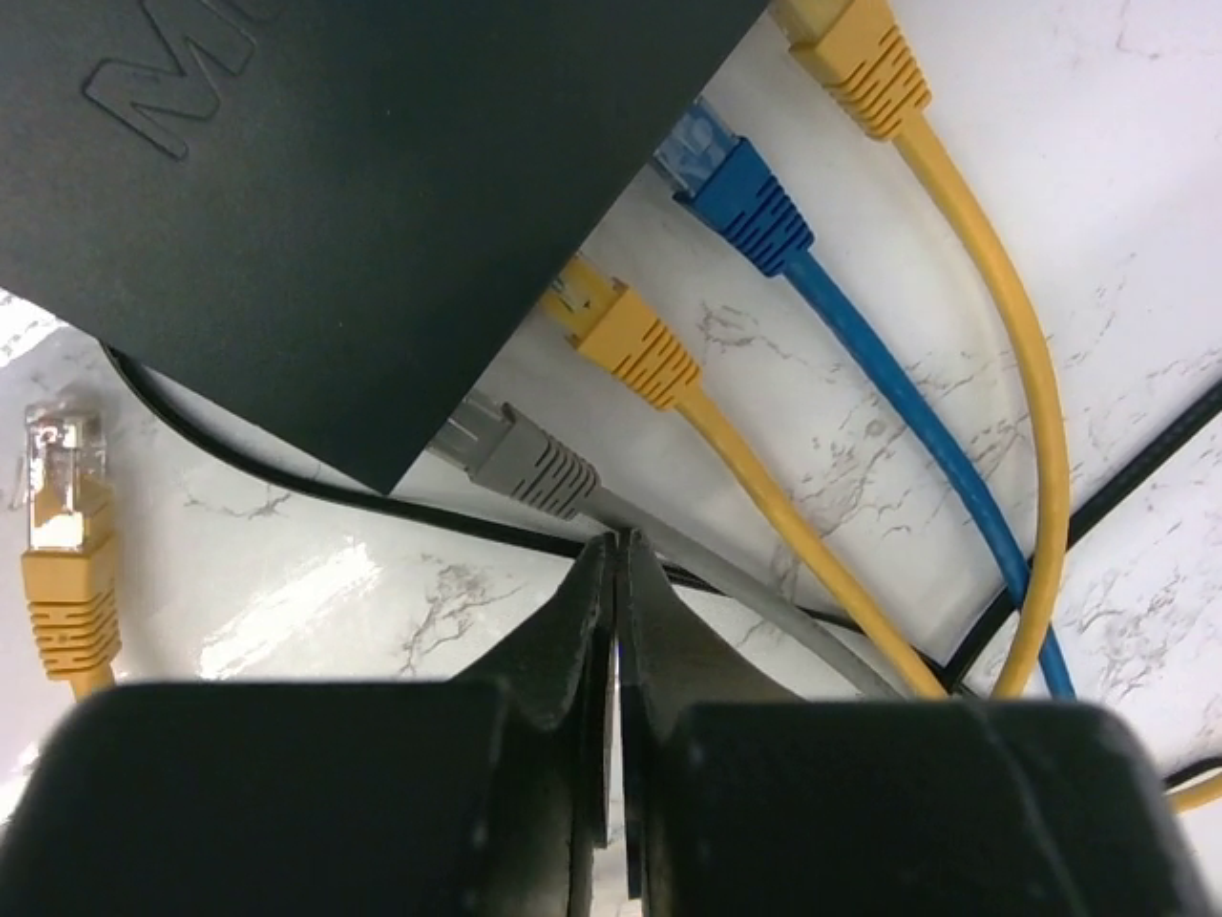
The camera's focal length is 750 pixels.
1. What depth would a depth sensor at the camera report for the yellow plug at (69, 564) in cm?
approx. 12 centimeters
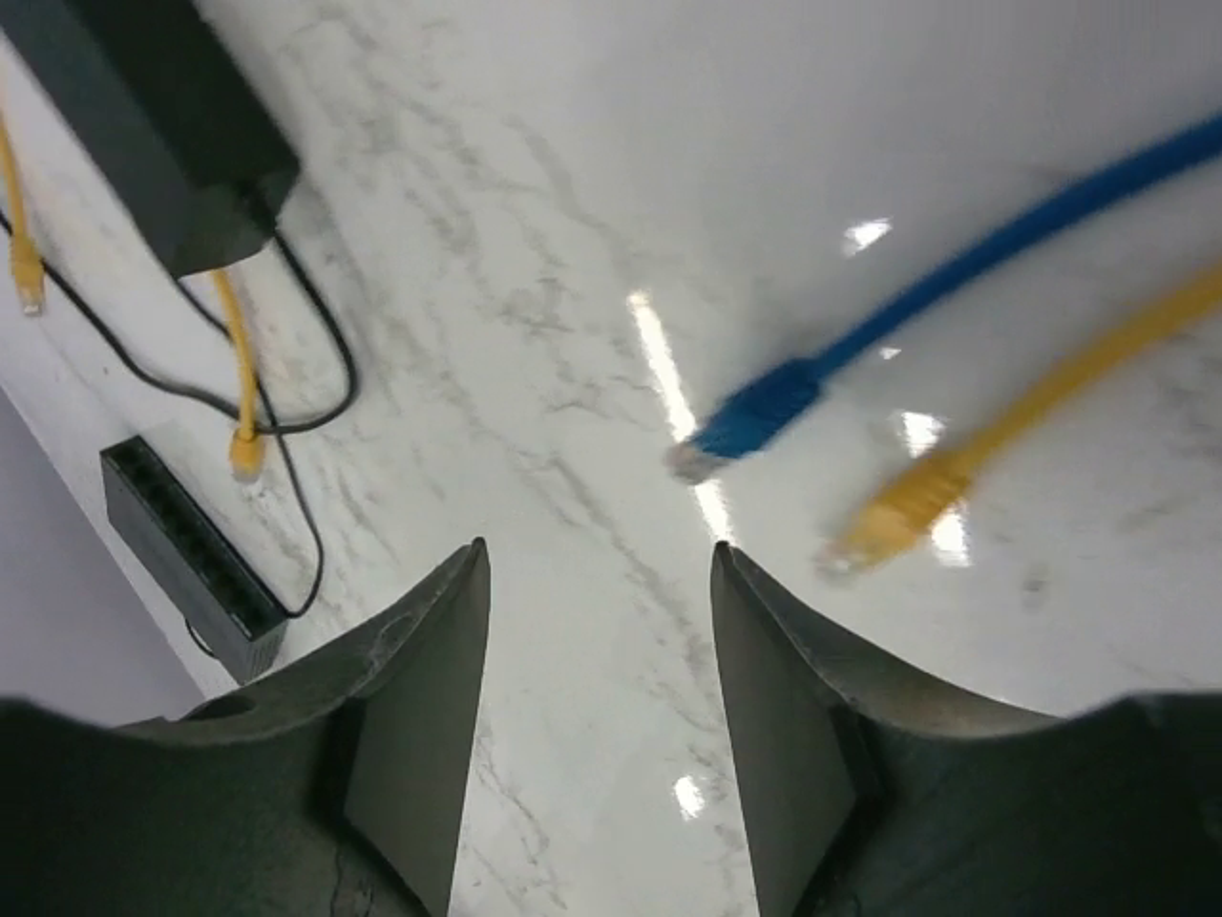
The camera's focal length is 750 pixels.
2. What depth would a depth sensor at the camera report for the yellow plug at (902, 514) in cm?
approx. 17 centimeters
